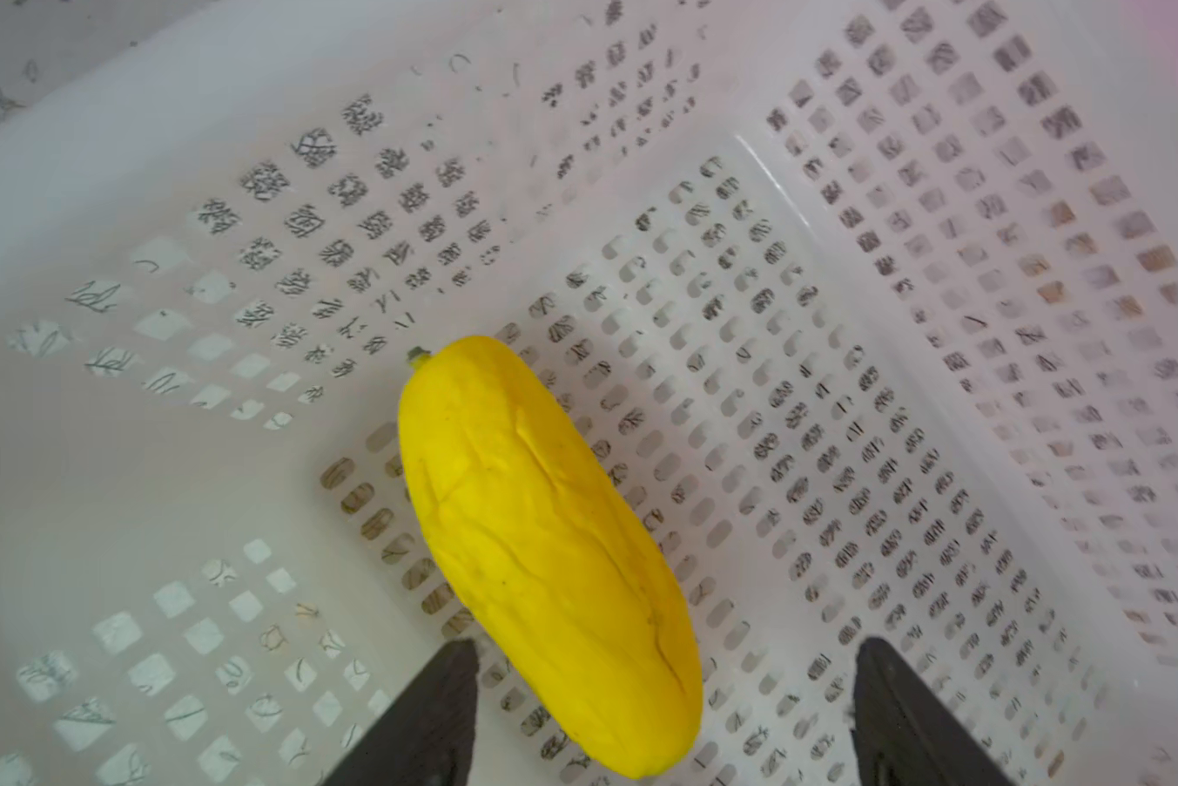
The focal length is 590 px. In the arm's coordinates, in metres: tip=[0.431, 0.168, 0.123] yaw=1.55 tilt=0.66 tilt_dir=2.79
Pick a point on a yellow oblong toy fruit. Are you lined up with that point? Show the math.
Yellow oblong toy fruit: pixel (548, 559)
Spot straight below the gripper: (606, 595)
Error right in the image ≈ -0.014 m
Error up in the image ≈ 0.009 m
Image right, in the arm's axes = (cos(yaw), sin(yaw)) = (cos(1.55), sin(1.55)) = (0.021, 1.000)
Image up, in the arm's axes = (-sin(yaw), cos(yaw)) = (-1.000, 0.021)
Move = error right * image right + error up * image up = -0.014 * (0.021, 1.000) + 0.009 * (-1.000, 0.021) = (-0.009, -0.014) m
New position = tip + move = (0.431, 0.168) + (-0.009, -0.014) = (0.422, 0.154) m
Distance to move = sqrt((-0.009)^2 + (-0.014)^2) = 0.017 m
Lined up (within 0.02 m)? 0.017 < 0.02, so yes
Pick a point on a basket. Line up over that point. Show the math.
Basket: pixel (752, 126)
Spot straight below the gripper: (606, 595)
Error right in the image ≈ 0.060 m
Error up in the image ≈ 0.143 m
Image right, in the arm's axes = (cos(yaw), sin(yaw)) = (cos(1.55), sin(1.55)) = (0.021, 1.000)
Image up, in the arm's axes = (-sin(yaw), cos(yaw)) = (-1.000, 0.021)
Move = error right * image right + error up * image up = 0.060 * (0.021, 1.000) + 0.143 * (-1.000, 0.021) = (-0.142, 0.063) m
New position = tip + move = (0.431, 0.168) + (-0.142, 0.063) = (0.289, 0.231) m
Distance to move = sqrt((-0.142)^2 + 0.063^2) = 0.155 m
Already lined up (within 0.02 m)? 0.155 >= 0.02, so no
